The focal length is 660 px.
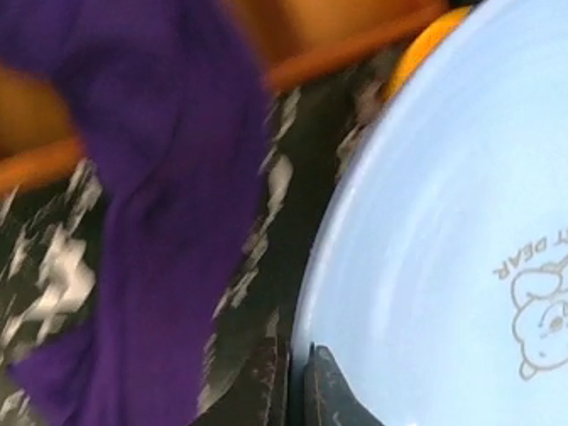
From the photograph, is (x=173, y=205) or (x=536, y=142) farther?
(x=173, y=205)

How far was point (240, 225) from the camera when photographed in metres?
0.36

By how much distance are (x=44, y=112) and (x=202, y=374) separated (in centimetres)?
15.7

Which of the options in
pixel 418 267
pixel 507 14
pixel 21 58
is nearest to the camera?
pixel 507 14

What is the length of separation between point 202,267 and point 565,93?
226 mm

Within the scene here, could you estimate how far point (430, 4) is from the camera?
0.39m

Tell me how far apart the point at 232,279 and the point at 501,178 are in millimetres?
231

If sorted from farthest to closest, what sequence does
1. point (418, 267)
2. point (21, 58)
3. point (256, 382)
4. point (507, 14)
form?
point (21, 58), point (418, 267), point (507, 14), point (256, 382)

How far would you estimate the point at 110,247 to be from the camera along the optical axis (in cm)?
34.2

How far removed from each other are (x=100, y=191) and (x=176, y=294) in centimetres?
6.8

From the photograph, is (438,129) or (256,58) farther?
(256,58)

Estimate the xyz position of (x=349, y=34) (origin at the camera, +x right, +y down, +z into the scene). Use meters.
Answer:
(0.040, -0.107, 0.407)

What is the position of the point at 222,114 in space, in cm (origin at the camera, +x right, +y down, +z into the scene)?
(-2.9, -4.7, 32.1)

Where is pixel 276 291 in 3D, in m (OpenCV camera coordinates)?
(-0.004, 0.046, 0.383)

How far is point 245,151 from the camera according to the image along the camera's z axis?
34.5cm

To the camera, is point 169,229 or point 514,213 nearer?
point 514,213

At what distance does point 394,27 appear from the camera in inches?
14.63

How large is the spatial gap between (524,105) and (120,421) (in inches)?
10.03

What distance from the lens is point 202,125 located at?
0.32 meters

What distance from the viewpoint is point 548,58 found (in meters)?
0.15

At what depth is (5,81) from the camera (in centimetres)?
33.6

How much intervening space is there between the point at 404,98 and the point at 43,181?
25.9 cm

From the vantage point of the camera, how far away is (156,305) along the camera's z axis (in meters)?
0.34
